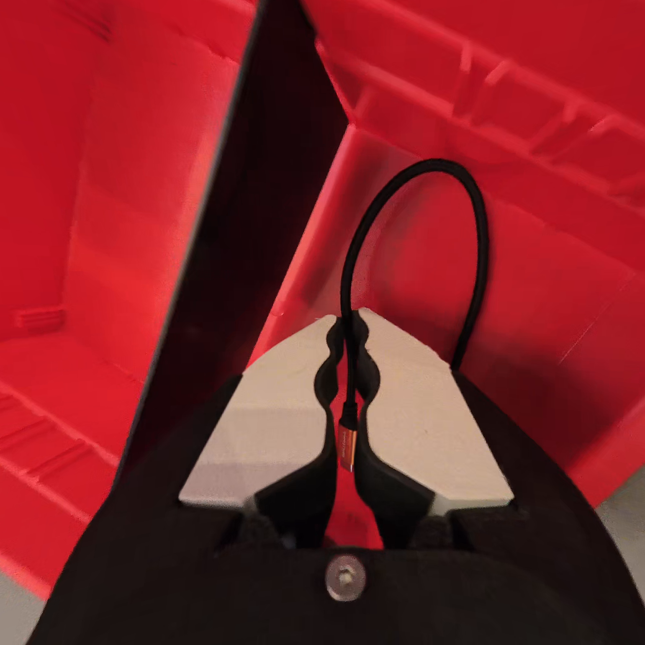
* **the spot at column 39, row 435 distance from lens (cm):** 17.6
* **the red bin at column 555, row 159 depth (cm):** 8.6
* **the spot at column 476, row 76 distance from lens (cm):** 7.4
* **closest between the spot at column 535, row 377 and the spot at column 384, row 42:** spot at column 384, row 42
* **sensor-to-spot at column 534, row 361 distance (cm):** 14.4
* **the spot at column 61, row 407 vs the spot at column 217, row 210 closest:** spot at column 217, row 210
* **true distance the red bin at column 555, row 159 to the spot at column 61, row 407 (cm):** 24.5
